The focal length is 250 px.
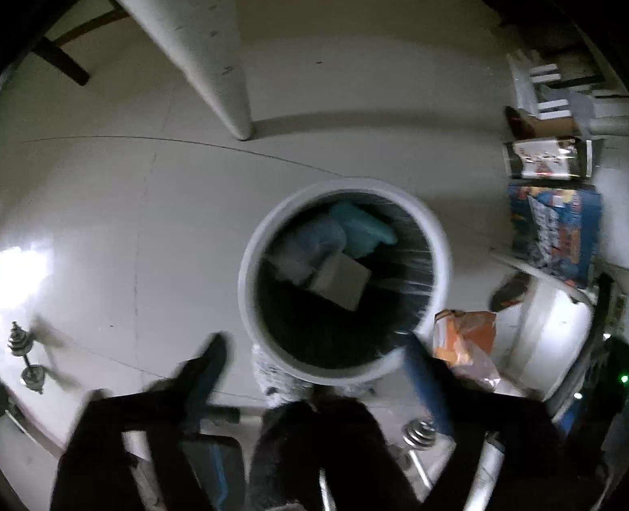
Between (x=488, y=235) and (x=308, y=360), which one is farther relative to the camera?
(x=488, y=235)

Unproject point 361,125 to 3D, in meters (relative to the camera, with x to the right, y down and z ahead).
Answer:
(0.105, -0.289, 0.492)

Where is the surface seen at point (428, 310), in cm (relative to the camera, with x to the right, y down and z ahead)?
(15.4, 7.4, 30.4)

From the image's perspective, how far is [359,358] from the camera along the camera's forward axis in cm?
32.0

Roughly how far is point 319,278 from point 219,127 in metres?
0.378

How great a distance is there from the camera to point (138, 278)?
18.72 inches

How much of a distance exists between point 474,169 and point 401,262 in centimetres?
44.9

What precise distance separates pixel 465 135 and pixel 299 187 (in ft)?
1.591

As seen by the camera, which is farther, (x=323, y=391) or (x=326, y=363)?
(x=323, y=391)

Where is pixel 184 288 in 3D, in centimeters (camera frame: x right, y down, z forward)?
(-29.2, 7.1, 49.9)

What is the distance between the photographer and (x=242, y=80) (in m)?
0.225

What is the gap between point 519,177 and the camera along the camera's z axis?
1.762 ft

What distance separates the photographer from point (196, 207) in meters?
0.473

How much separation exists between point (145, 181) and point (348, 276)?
1.554 ft

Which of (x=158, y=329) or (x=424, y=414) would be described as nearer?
(x=158, y=329)

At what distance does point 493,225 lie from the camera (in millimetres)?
599

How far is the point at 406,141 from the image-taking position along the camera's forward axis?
513 mm

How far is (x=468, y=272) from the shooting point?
0.611 m

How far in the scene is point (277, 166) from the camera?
484 mm

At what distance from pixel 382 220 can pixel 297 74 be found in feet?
1.303

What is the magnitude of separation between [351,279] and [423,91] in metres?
0.520

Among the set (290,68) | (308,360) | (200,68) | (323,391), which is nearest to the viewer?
(200,68)

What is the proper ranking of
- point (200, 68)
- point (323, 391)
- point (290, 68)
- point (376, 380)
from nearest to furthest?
1. point (200, 68)
2. point (290, 68)
3. point (323, 391)
4. point (376, 380)
